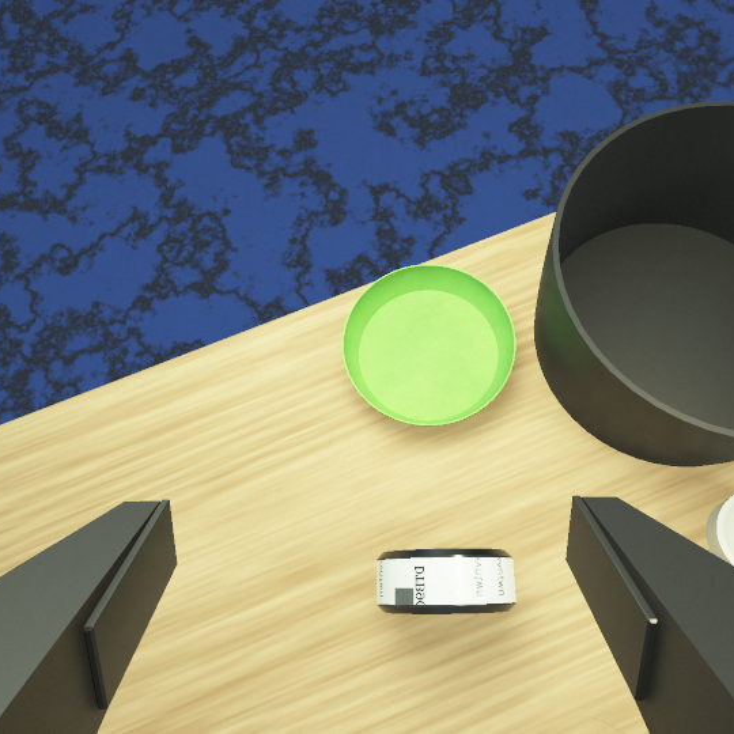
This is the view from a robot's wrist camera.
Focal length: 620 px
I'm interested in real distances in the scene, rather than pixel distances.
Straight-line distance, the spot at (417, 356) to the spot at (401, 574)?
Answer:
around 177 mm
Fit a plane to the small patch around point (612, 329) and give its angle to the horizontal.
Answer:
around 0°
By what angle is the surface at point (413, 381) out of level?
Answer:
around 0°
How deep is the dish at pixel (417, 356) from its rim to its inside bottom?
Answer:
around 25 mm
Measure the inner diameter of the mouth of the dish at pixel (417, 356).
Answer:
around 125 mm
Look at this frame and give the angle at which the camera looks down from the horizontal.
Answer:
around 70°
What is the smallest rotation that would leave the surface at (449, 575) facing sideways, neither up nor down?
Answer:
around 88°
